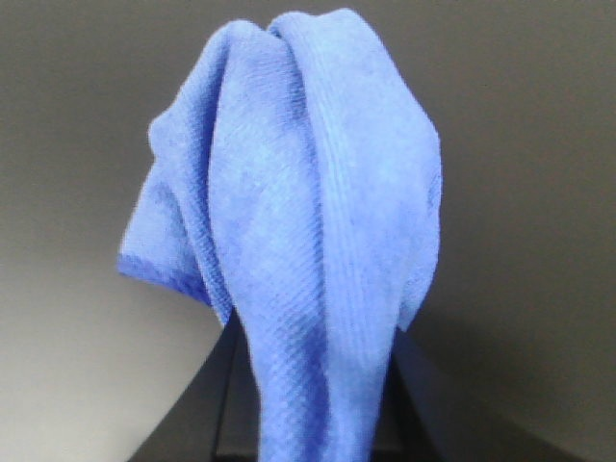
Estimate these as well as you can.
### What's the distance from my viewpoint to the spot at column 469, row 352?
Around 15.0cm.

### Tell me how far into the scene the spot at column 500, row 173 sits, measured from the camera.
I'd say 17.4cm.

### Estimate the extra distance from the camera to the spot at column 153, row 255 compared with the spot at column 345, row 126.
2.1cm.

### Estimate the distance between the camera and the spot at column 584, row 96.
Depth: 18.6cm.

